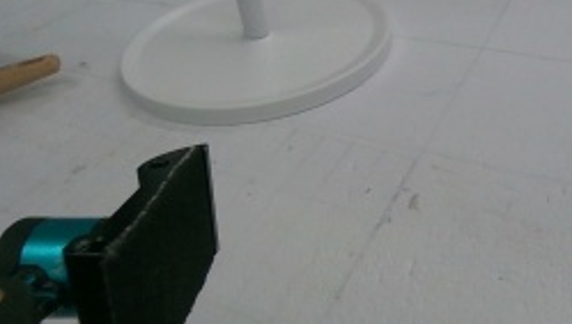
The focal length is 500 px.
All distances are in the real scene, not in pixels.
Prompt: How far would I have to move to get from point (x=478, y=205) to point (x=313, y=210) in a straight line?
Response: 83 mm

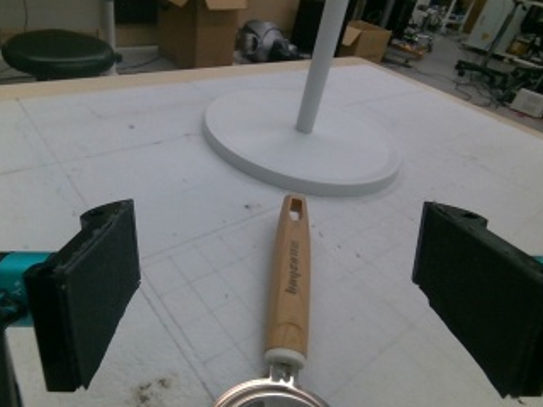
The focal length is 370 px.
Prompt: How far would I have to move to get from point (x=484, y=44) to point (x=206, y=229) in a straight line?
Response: 4699 mm

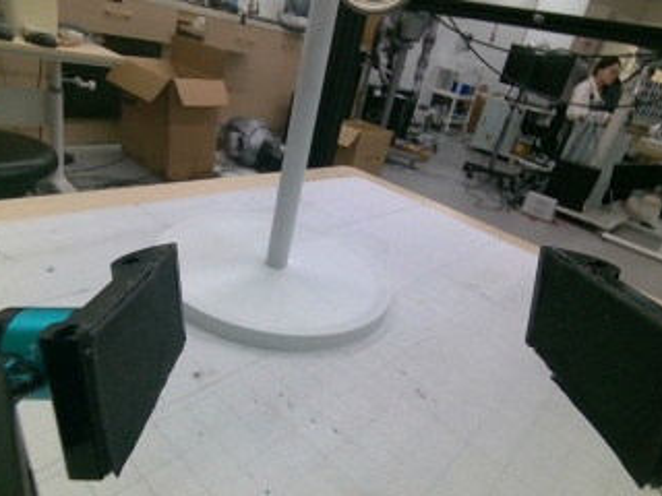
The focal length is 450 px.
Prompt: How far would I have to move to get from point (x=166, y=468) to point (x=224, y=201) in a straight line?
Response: 360 mm

